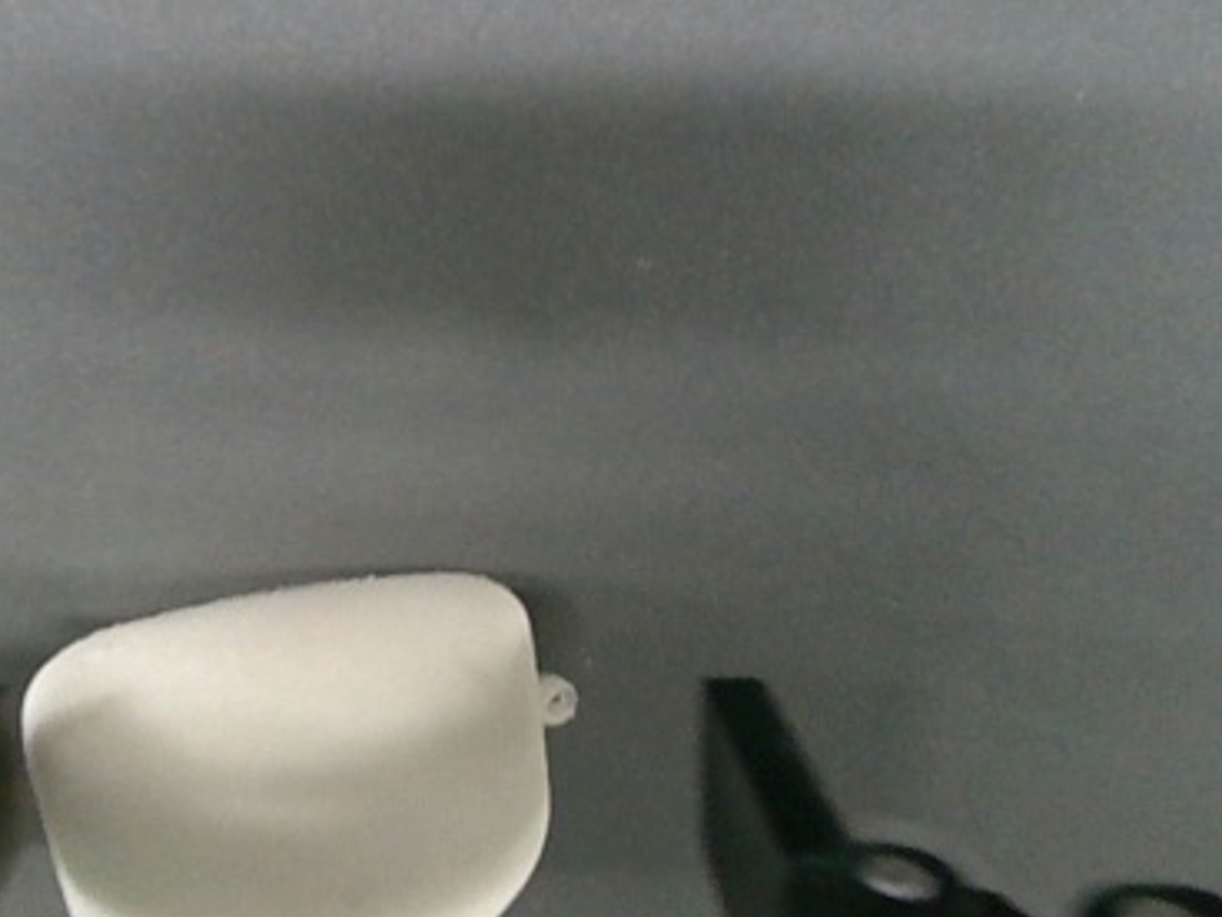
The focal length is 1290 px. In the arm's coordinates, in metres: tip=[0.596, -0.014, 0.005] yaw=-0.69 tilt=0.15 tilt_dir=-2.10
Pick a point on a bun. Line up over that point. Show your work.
Bun: at (293, 799)
Where the gripper would land: (364, 776)
Gap right in the image ≈ -0.008 m
Gap up in the image ≈ 0.011 m
Image right, in the arm's axes = (cos(yaw), sin(yaw)) = (cos(-0.69), sin(-0.69)) = (0.771, -0.637)
Image up, in the arm's axes = (-sin(yaw), cos(yaw)) = (0.637, 0.771)
Move = gap right × image right + gap up × image up = -0.008 × (0.771, -0.637) + 0.011 × (0.637, 0.771) = (0.001, 0.014) m
Goal = tip + move = (0.596, -0.014) + (0.001, 0.014) = (0.597, 0.000) m
Distance to move = √(0.001² + 0.014²) = 0.014 m
Lined up before the move (within 0.02 m)? 0.014 < 0.02, so yes
